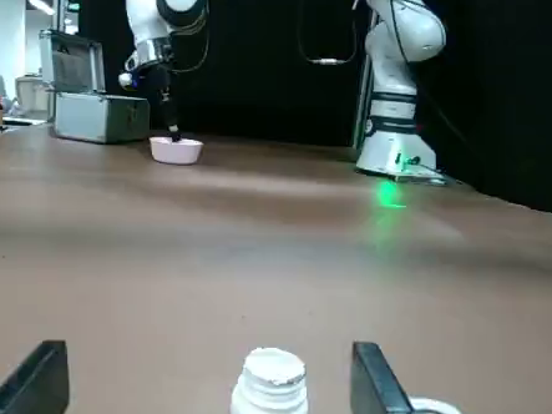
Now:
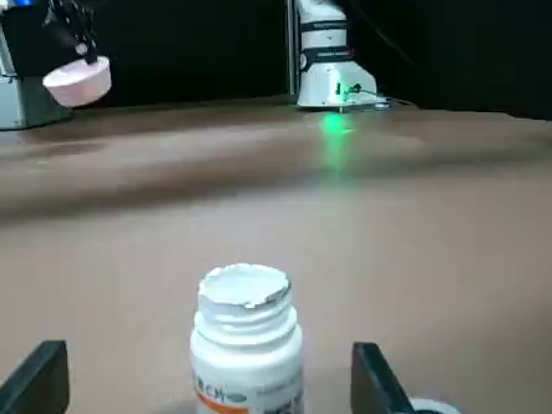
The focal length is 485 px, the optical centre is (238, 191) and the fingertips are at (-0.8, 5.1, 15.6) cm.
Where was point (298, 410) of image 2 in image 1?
out of view
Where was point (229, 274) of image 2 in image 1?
[266, 355]
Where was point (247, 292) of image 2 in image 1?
[275, 373]
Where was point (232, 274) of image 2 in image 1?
[268, 355]
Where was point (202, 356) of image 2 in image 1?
[238, 407]
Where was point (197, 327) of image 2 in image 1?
[238, 385]
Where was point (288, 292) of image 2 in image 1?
[303, 378]
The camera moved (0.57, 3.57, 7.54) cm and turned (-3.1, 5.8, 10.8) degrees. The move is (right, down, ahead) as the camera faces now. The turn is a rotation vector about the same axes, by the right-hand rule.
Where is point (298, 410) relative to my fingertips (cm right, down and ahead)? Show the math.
Same point in image 1: out of view, so can't triangulate
Estimated depth ≈ 14.2 cm
Right of the camera = (x - centre x) * depth / focal length = (298 - 238) * 14.2 / 485 = 1.8 cm
Down from the camera = (y - centre y) * depth / focal length = (410 - 191) * 14.2 / 485 = 6.4 cm
From the fingertips = (right, down, depth) - fingertips = (1.8, 6.4, 14.2) - (-0.8, 5.1, 15.6) = (2.6, 1.3, -1.4) cm
Between the fingers? maybe
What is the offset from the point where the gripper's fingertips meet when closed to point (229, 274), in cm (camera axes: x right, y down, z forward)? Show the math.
Same point in image 1: (266, 355)
Lens distortion: small
Without the rotation = (266, 355) rotated by (3.1, -5.8, -10.8) degrees = (244, 322)
Parallax in y = 322 - 274 = 48 px
Pixels from centre = 322 - 191 = 131 px
Depth = (focal length * move down - pixels from centre * move ahead) / parallax = (485 * 3.57 - 131 * 7.54) / 48 = (1731.45 - 987.74) / 48 = 743.71 / 48 = 15.5 cm
Right of the camera = (x - centre x) * depth / focal length = (229 - 238) * 15.5 / 485 = -0.3 cm
Down from the camera = (y - centre y) * depth / focal length = (274 - 191) * 15.5 / 485 = 2.7 cm
From the fingertips = (right, down, depth) - fingertips = (-0.3, 2.7, 15.5) - (-0.8, 5.1, 15.6) = (0.5, -2.4, -0.1) cm
Between the fingers? no
